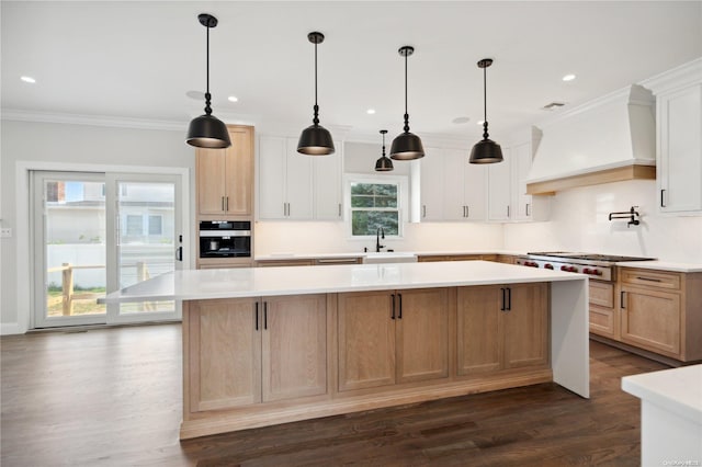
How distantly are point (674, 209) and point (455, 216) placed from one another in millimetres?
2626

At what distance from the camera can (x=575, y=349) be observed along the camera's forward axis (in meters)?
2.70

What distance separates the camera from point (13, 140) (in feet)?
14.0

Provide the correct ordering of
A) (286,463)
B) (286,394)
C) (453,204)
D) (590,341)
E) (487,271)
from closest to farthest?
(286,463), (286,394), (487,271), (590,341), (453,204)

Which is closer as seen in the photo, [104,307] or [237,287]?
[237,287]

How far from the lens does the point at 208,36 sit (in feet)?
8.65

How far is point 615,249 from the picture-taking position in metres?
4.29

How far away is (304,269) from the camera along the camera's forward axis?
3.15 m

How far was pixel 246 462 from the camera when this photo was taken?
1928 millimetres

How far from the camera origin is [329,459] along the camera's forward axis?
76.5 inches

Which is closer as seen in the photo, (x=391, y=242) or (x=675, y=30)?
(x=675, y=30)

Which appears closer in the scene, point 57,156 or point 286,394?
point 286,394

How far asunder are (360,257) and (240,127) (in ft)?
7.43

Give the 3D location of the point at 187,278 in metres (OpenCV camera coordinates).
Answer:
(-1.18, 0.33, 2.60)

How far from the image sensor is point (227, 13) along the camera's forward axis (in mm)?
2385

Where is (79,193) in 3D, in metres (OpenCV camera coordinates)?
(-3.47, -0.51, 4.59)

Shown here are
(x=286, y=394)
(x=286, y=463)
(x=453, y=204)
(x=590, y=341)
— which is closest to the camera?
(x=286, y=463)

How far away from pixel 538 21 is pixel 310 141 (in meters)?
1.79

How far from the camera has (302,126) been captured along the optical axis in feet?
16.0

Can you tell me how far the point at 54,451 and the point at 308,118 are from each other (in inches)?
154

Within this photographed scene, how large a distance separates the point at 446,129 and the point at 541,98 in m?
1.42

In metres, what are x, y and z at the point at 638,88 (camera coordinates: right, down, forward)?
(2.91, -1.47, 3.64)

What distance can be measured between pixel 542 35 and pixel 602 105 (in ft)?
6.14
